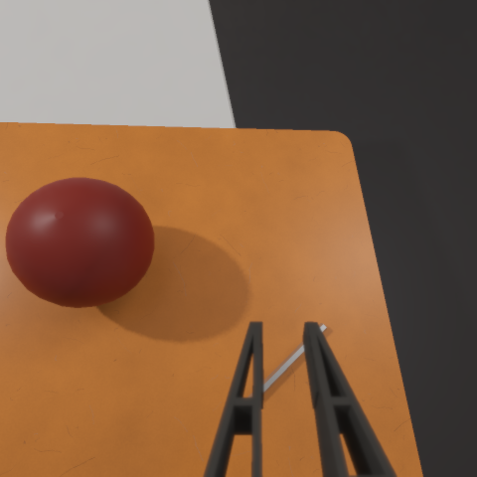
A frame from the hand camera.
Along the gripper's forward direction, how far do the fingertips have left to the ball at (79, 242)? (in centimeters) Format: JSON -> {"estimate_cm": 4.6}
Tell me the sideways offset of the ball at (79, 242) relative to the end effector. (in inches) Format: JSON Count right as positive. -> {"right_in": -3.3}
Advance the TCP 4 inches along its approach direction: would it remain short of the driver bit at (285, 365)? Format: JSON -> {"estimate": false}
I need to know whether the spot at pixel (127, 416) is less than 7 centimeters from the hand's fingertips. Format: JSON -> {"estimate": false}
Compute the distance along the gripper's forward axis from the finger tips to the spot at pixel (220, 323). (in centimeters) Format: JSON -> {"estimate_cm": 6.7}
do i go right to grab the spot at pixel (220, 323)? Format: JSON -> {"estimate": false}
